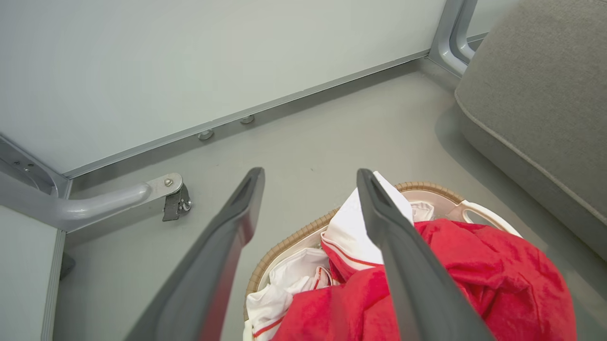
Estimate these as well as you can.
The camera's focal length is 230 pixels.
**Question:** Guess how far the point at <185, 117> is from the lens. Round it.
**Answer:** roughly 0.47 metres

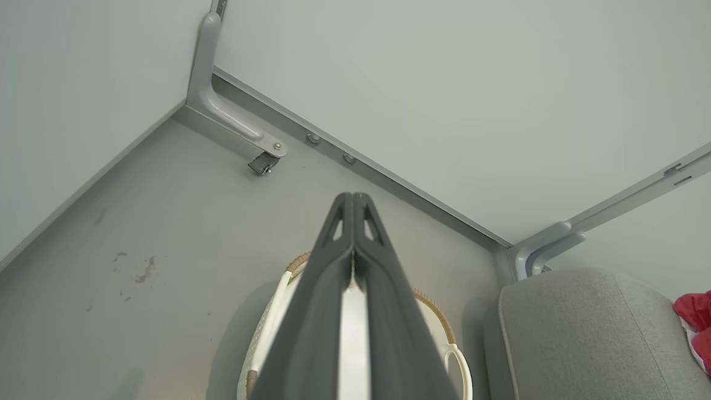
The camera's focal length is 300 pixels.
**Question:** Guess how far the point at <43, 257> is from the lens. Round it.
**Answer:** roughly 0.37 metres

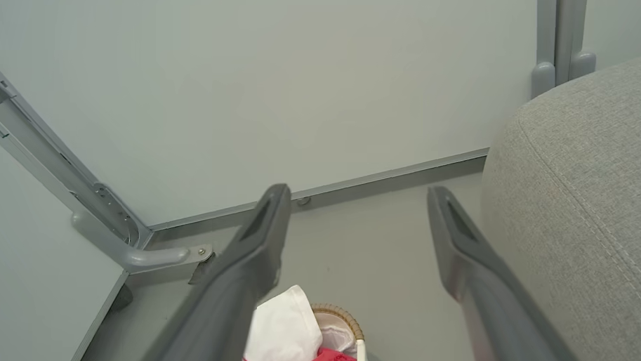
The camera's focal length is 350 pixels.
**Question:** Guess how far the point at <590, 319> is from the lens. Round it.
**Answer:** roughly 0.21 metres

